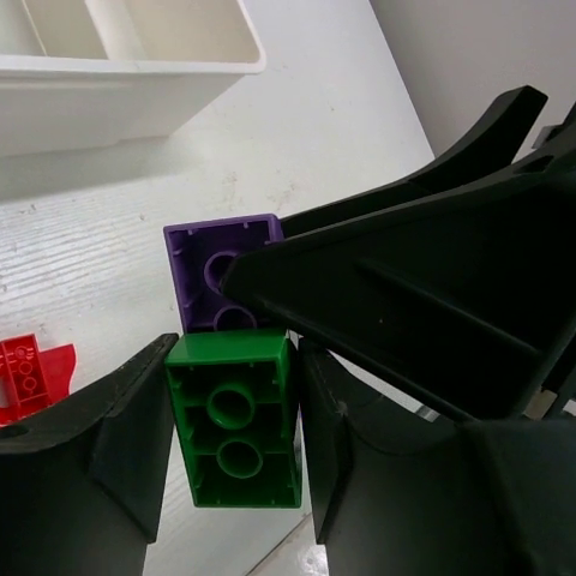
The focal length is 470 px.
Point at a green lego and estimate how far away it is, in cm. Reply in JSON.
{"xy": [231, 383], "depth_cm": 12.5}
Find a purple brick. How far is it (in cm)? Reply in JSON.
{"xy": [204, 249], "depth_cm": 14.1}
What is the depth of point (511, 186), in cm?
10.9
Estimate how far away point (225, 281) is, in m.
0.128
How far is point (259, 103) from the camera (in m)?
0.417
